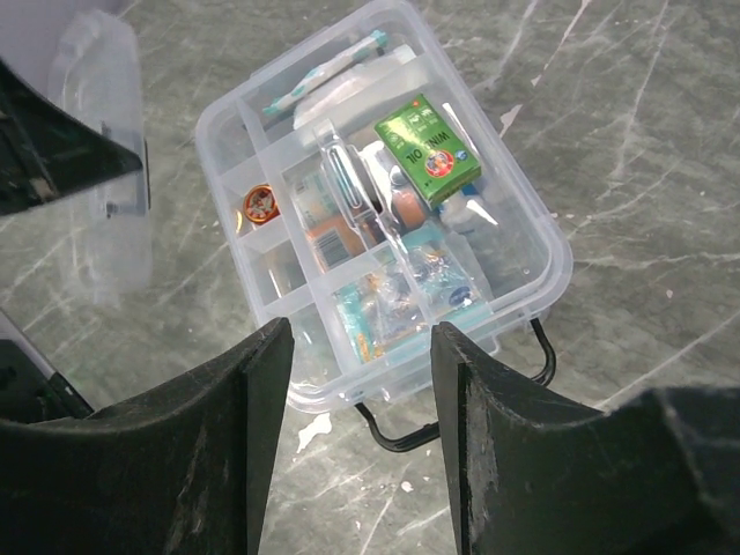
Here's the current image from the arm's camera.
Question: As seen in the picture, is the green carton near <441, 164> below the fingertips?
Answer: nope

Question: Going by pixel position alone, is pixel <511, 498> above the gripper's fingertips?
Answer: nope

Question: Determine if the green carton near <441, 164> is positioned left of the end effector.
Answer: nope

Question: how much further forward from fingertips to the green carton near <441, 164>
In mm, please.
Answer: 114 millimetres

